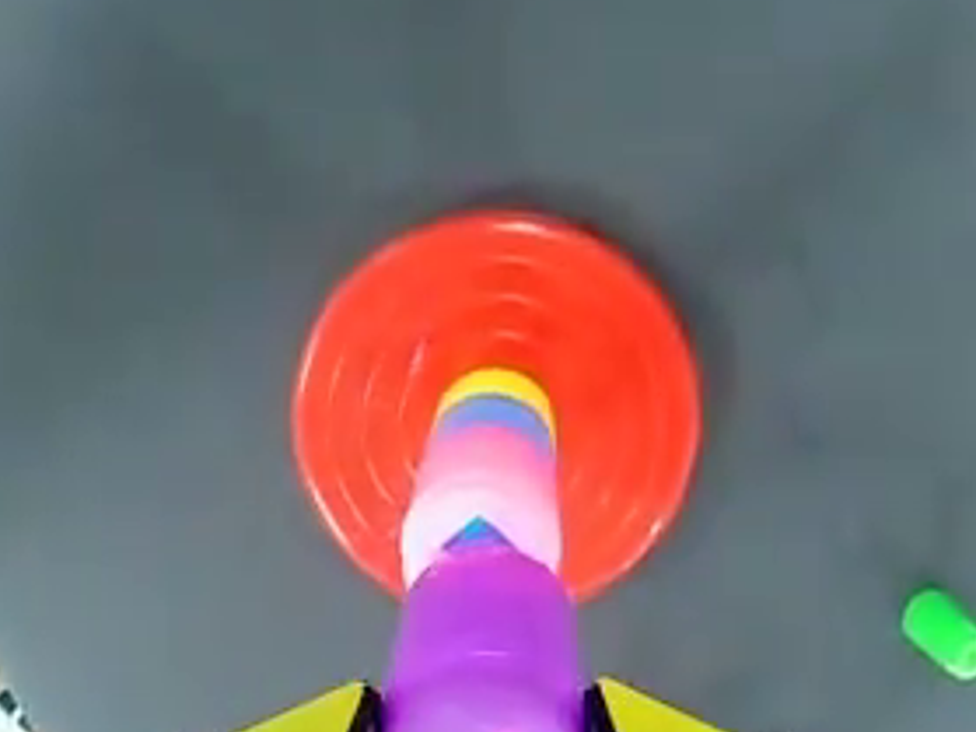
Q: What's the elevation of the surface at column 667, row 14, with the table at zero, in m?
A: 0.000 m
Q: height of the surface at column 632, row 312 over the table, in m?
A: 0.020 m
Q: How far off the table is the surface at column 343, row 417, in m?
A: 0.021 m
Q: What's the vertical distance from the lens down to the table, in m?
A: 0.313 m
